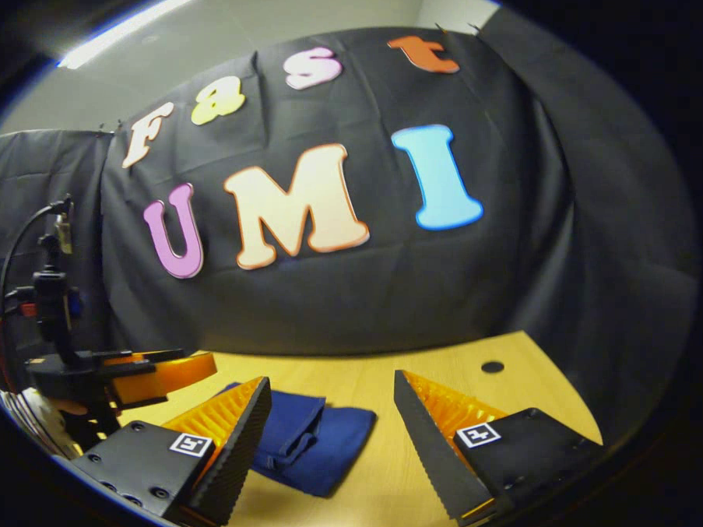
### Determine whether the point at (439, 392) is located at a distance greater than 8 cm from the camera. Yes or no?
Yes.

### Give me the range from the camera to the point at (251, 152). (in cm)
58.9

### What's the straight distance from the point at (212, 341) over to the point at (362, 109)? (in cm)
92.8

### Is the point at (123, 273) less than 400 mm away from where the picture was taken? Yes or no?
No.

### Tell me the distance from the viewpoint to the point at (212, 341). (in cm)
69.4

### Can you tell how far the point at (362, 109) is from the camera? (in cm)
55.3

